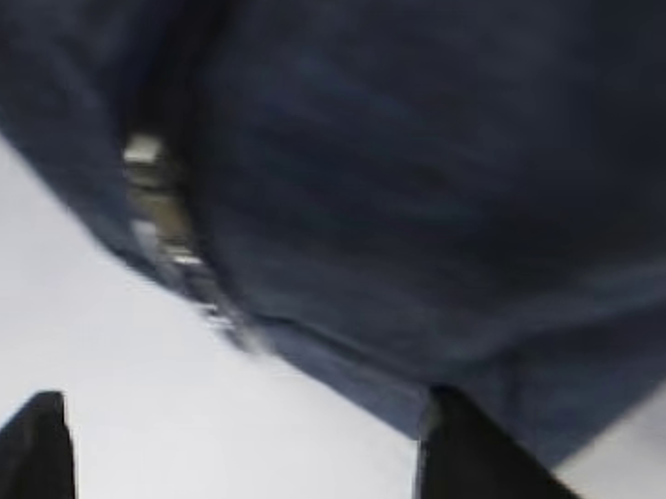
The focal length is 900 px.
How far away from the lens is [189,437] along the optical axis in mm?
262

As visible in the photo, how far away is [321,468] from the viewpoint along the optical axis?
250 mm

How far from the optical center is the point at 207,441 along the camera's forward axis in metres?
0.26

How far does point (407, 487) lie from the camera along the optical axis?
0.796ft

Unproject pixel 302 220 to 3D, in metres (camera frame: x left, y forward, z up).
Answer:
(0.004, 0.115, 0.004)

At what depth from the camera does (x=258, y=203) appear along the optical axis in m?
0.12

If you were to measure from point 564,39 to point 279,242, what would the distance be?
46mm

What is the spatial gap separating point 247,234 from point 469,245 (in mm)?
33

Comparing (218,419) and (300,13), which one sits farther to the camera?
(218,419)

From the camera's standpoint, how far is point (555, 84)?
0.09m

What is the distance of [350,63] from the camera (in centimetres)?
9.9

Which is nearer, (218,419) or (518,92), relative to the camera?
(518,92)

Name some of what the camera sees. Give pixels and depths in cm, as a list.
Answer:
- bag [482,95]: 9.6 cm

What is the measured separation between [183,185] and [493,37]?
48 millimetres

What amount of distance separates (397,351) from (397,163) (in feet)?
0.15

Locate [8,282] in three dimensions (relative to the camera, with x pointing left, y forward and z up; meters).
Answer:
(0.111, 0.298, -0.011)

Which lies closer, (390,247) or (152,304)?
(390,247)

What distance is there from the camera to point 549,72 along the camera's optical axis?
9.4 centimetres
